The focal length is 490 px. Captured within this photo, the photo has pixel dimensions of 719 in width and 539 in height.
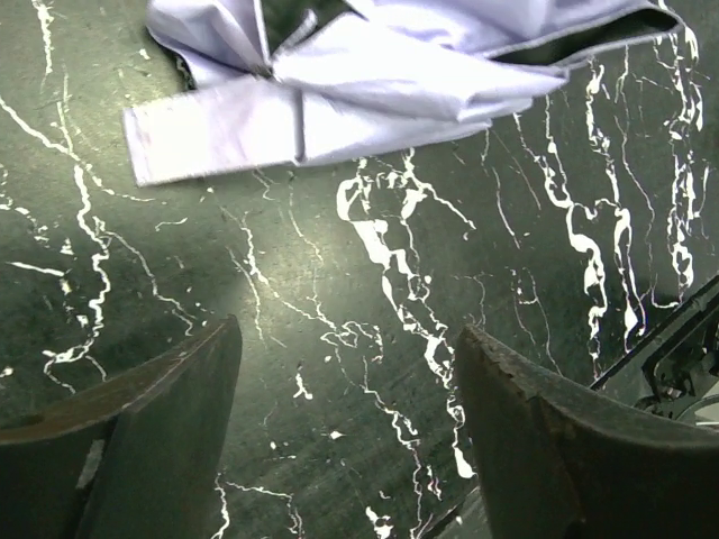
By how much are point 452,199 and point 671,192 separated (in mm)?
217

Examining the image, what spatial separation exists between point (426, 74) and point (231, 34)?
6.8cm

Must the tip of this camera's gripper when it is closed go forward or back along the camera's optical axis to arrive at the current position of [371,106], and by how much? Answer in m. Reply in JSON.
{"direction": "forward", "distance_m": 0.021}

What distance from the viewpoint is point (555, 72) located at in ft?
0.656

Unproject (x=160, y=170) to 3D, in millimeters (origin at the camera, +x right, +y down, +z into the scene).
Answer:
(-83, -41, 200)

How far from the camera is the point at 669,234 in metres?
0.383

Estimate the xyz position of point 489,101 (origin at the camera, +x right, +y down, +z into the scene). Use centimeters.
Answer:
(5.0, -6.5, 18.8)

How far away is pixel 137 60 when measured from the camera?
0.192 meters

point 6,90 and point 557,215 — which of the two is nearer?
point 6,90

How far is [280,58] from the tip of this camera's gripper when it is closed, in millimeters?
89

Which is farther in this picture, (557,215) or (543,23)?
(557,215)

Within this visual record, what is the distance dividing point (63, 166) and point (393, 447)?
21.5cm

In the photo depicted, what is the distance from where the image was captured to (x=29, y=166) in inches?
7.04

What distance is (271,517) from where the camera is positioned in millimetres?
244

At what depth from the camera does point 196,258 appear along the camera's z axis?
0.212 m

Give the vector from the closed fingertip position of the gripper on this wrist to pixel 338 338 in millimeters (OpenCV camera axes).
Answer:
(-6, 16, 102)

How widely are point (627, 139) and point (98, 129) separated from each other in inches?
13.14

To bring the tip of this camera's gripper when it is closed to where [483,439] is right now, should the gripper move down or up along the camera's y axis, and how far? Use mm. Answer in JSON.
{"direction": "down", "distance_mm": 23}

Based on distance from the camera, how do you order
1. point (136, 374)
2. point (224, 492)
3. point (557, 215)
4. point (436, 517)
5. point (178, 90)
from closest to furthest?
point (136, 374)
point (178, 90)
point (224, 492)
point (436, 517)
point (557, 215)

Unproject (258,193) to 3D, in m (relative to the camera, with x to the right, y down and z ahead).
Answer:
(-0.046, -0.035, 0.222)

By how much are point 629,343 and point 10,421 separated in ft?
1.291

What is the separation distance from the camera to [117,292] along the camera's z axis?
0.198 metres

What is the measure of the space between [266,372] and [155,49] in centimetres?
14.9

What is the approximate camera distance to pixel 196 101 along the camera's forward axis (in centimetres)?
19.7

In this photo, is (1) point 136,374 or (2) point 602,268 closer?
(1) point 136,374

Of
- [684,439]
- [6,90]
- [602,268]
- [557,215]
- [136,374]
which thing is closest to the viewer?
[684,439]

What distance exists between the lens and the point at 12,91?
0.174 metres
